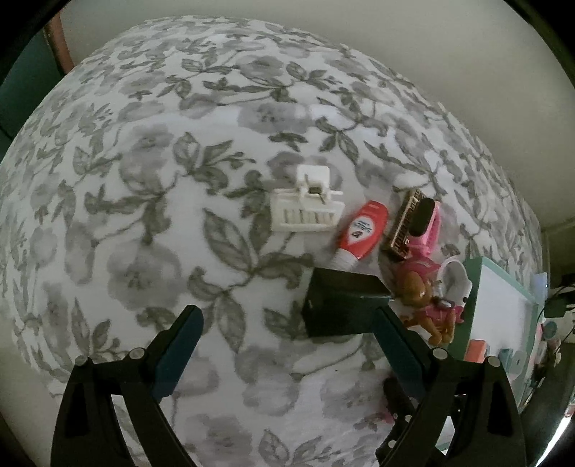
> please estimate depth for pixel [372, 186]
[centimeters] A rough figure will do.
20 centimeters
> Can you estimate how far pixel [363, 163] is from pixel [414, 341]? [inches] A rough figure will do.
7 inches
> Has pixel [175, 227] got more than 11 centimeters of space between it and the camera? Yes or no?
yes
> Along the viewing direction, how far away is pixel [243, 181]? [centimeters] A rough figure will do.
18 centimeters
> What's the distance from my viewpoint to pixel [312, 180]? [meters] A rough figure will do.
0.14 meters
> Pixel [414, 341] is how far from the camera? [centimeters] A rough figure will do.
8 centimeters
